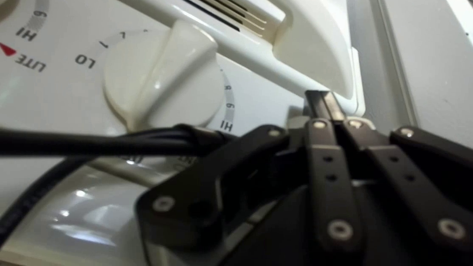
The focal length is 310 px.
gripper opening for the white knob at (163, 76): 2 inches
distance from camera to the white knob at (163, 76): 5 inches
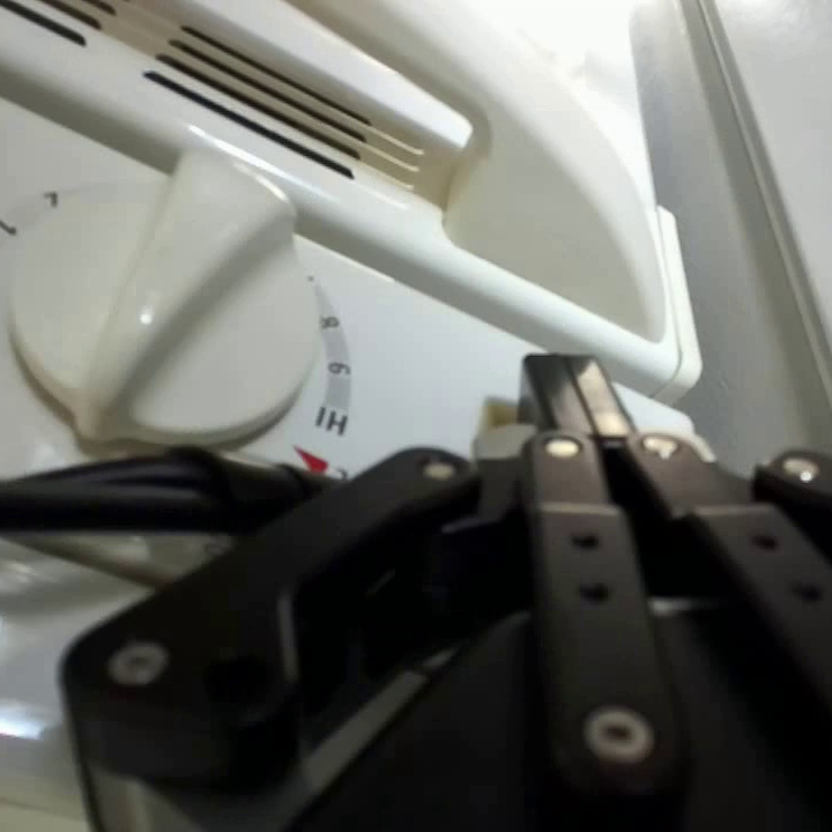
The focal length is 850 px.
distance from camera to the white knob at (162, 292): 5 inches
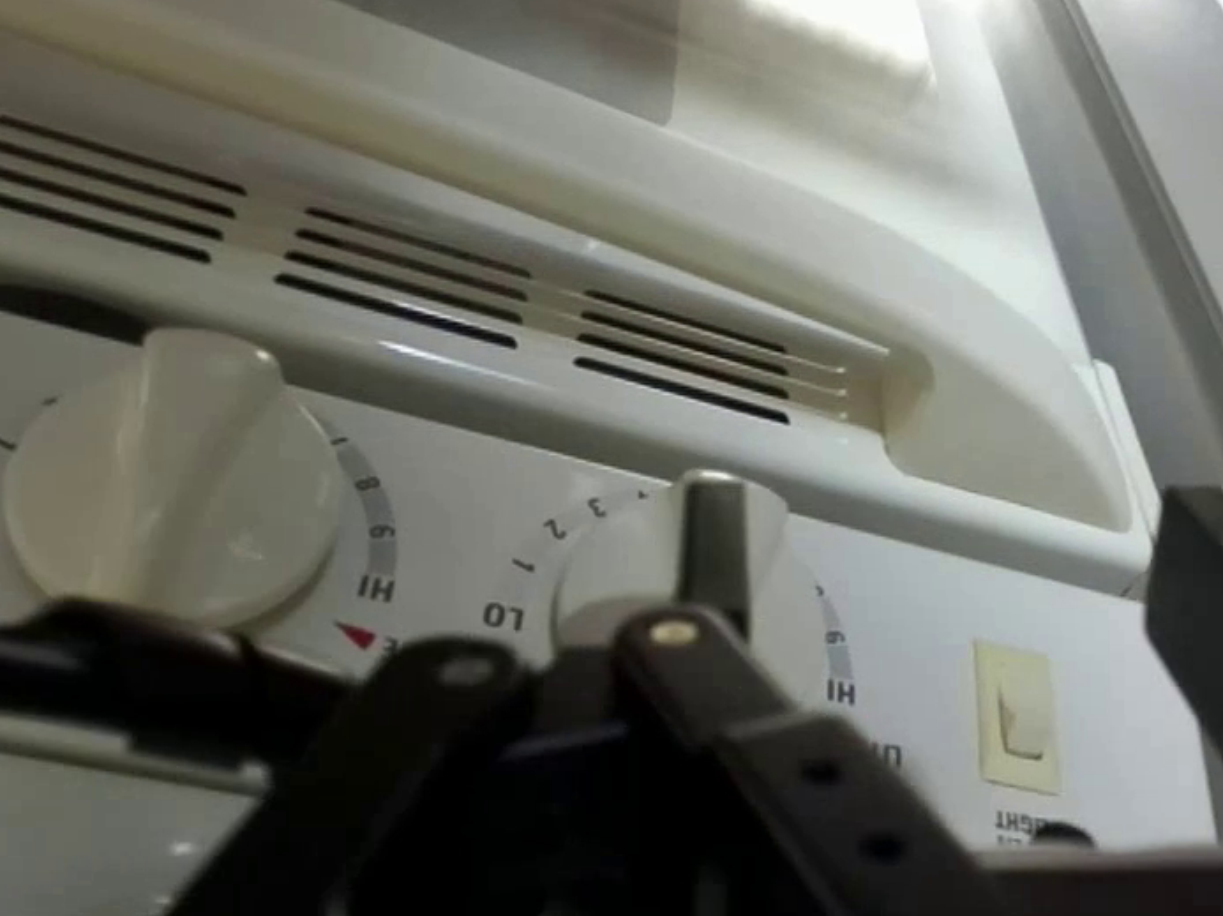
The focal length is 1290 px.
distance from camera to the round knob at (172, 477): 8 inches
